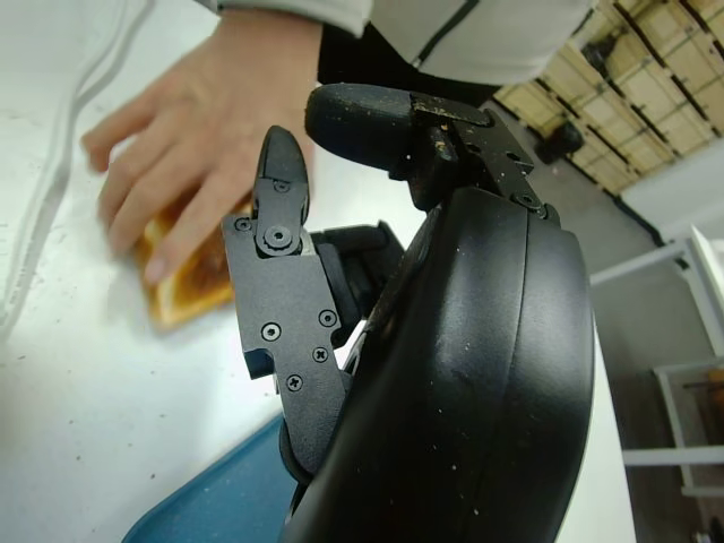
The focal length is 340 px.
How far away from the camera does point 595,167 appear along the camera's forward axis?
2.517 m

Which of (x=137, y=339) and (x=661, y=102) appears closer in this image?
(x=137, y=339)

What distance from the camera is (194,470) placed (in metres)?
0.191

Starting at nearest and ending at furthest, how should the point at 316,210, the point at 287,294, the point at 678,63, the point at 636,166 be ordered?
the point at 287,294, the point at 316,210, the point at 678,63, the point at 636,166

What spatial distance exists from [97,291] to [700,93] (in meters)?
2.934

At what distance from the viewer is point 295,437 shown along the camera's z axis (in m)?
0.066

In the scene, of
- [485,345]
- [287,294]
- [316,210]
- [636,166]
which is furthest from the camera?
[636,166]

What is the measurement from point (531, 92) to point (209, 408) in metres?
2.675

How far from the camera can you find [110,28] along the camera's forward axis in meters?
0.299

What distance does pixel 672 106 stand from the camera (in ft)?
6.693

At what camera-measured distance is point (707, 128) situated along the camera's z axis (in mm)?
2063

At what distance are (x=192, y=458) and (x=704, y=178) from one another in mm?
3441

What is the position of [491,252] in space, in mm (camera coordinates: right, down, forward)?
(27, -2, 65)

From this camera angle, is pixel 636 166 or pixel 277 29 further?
pixel 636 166

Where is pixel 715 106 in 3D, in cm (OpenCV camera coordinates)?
(215.9, -93.6, 190.4)

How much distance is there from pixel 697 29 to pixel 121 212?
271.6 centimetres

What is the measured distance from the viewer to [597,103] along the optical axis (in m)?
2.156

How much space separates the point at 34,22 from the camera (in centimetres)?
26.1

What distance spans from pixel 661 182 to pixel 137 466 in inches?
134.61

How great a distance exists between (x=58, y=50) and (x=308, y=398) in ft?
1.171

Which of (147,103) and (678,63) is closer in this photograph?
(147,103)

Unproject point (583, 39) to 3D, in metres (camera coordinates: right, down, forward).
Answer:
(1.358, -1.314, 1.934)

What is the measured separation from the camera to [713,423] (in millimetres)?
1696
